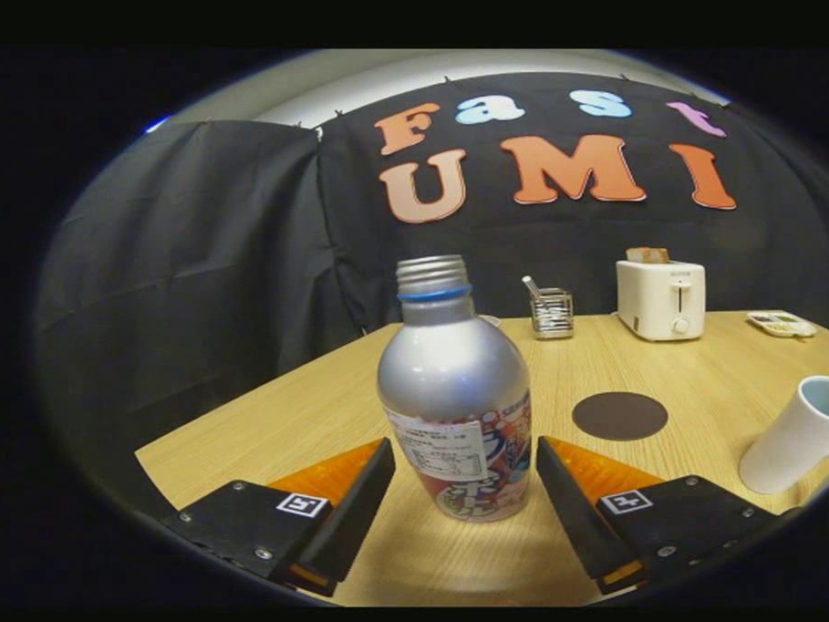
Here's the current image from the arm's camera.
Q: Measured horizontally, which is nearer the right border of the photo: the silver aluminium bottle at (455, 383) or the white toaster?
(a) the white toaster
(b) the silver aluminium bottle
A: (a)
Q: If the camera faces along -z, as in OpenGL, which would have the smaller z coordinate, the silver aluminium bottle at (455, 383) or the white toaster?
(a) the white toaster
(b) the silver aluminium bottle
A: (a)
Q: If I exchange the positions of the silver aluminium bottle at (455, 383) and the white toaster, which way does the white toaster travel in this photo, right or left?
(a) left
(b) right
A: (a)
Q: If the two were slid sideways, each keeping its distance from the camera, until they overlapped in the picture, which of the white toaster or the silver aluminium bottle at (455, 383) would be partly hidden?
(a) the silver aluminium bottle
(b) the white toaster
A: (b)
